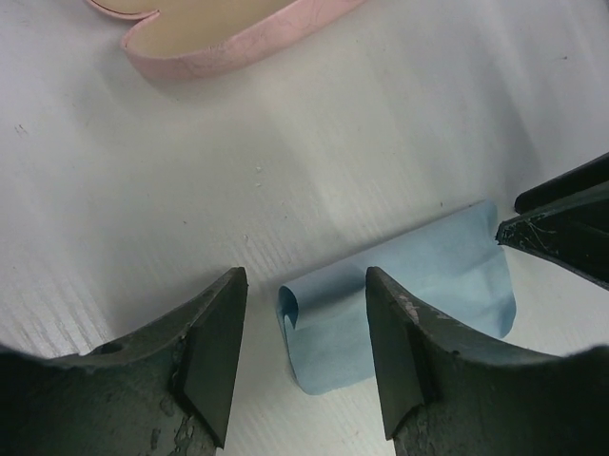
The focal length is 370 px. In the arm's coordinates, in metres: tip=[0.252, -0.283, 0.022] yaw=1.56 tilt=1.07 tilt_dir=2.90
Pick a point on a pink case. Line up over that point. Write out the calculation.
Pink case: pixel (240, 37)
Where the gripper would land: (300, 275)
Offset right in the picture ≈ -0.037 m
Offset up in the picture ≈ 0.068 m
Picture right, in the arm's axes = (cos(yaw), sin(yaw)) = (cos(1.56), sin(1.56)) = (0.011, 1.000)
Picture up, in the arm's axes = (-sin(yaw), cos(yaw)) = (-1.000, 0.011)
Move = offset right * picture right + offset up * picture up = -0.037 * (0.011, 1.000) + 0.068 * (-1.000, 0.011) = (-0.068, -0.036) m
Goal = tip + move = (0.252, -0.283) + (-0.068, -0.036) = (0.184, -0.319) m
Distance to move = sqrt((-0.068)^2 + (-0.036)^2) = 0.077 m
Lined up already (within 0.02 m)? 0.077 >= 0.02, so no
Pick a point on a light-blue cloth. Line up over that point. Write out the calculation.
Light-blue cloth: pixel (449, 261)
Where the gripper would land: (300, 275)
Offset right in the picture ≈ 0.088 m
Offset up in the picture ≈ 0.007 m
Picture right, in the arm's axes = (cos(yaw), sin(yaw)) = (cos(1.56), sin(1.56)) = (0.011, 1.000)
Picture up, in the arm's axes = (-sin(yaw), cos(yaw)) = (-1.000, 0.011)
Move = offset right * picture right + offset up * picture up = 0.088 * (0.011, 1.000) + 0.007 * (-1.000, 0.011) = (-0.006, 0.088) m
Goal = tip + move = (0.252, -0.283) + (-0.006, 0.088) = (0.246, -0.195) m
Distance to move = sqrt((-0.006)^2 + 0.088^2) = 0.088 m
Lined up already (within 0.02 m)? 0.088 >= 0.02, so no
